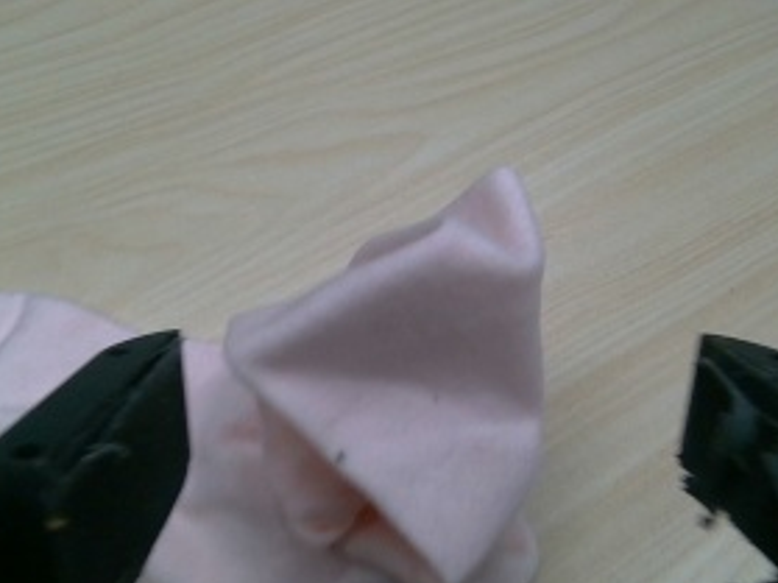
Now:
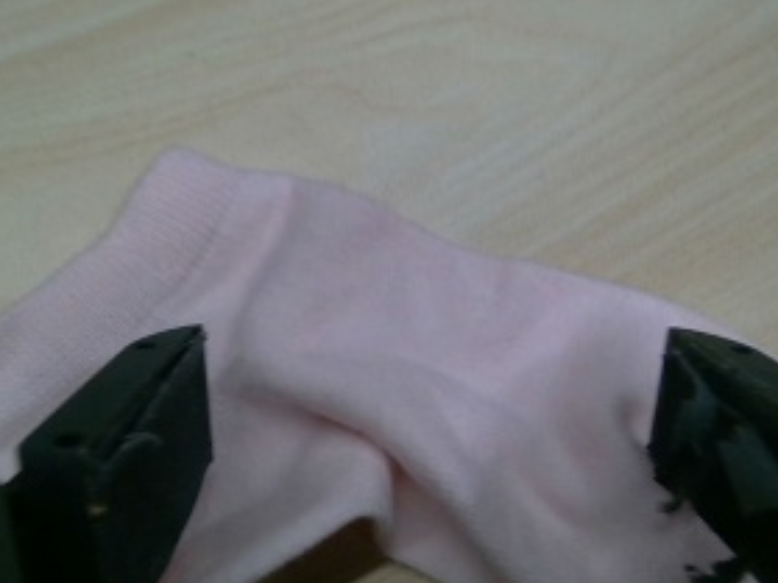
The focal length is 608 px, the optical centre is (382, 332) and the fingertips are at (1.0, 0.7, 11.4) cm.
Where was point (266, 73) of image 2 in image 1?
[35, 228]
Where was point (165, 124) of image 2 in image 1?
out of view
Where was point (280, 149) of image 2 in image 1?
[35, 279]
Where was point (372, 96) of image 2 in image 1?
[108, 240]
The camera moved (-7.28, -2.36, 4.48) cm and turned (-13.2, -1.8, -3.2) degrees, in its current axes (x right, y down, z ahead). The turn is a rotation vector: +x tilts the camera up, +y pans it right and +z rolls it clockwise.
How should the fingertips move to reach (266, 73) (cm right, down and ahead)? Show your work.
Same point in image 1: (35, 228)
Lens distortion: small
Corrected for the turn = (35, 228) rotated by (13.2, 1.8, 3.2) degrees = (46, 58)
Shift in x = 46 - 266 = -220 px
Pixels from centre = 46 - 382 = -336 px
Depth = (focal length * move right - pixels from centre * move ahead) / shift = (608 * (-7.28) - (-336) * 4.48) / (-220) = (-4426.24 - (-1505.28)) / (-220) = -2920.96 / (-220) = 13.3 cm
Right of the camera = (x - centre x) * depth / focal length = (266 - 382) * 13.3 / 608 = -2.5 cm
Down from the camera = (y - centre y) * depth / focal length = (73 - 332) * 13.3 / 608 = -5.7 cm
Offset = (right, down, depth) - fingertips = (-2.5, -5.7, 13.3) - (1.0, 0.7, 11.4) = (-3.5, -6.4, 1.9) cm
If I closed now, would that point be between the fingertips? no
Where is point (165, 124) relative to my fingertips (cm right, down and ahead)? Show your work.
Same point in image 1: out of view, so can't triangulate
Depth ≈ 12.6 cm
Right of the camera = (x - centre x) * depth / focal length = (165 - 382) * 12.6 / 608 = -4.5 cm
Down from the camera = (y - centre y) * depth / focal length = (124 - 332) * 12.6 / 608 = -4.3 cm
Offset = (right, down, depth) - fingertips = (-4.5, -4.3, 12.6) - (1.0, 0.7, 11.4) = (-5.5, -5.0, 1.2) cm
If I closed now, would that point be between the fingertips? no
